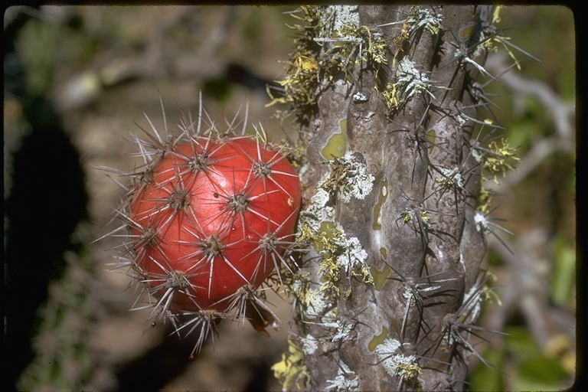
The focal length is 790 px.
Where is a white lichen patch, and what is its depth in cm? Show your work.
Location: (348, 178)
Endpoints: (331, 171), (371, 188)
Size in pixels = √((371 - 331)² + (188 - 171)²) = 43 px
Physical size ≈ 1.4 cm
Depth = focal length · physical size / size in pixels = 790 · 1.4 / 43 = 25.7 cm
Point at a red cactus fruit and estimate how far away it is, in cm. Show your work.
Location: (210, 220)
Endpoints: (154, 293), (267, 146)
Size in pixels = √((267 - 154)² + (293 - 146)²) = 185 px
Physical size ≈ 5.8 cm
Depth = focal length · physical size / size in pixels = 790 · 5.8 / 185 = 24.8 cm
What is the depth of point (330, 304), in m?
0.26
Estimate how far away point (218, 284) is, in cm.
24.7
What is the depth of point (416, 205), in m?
0.25
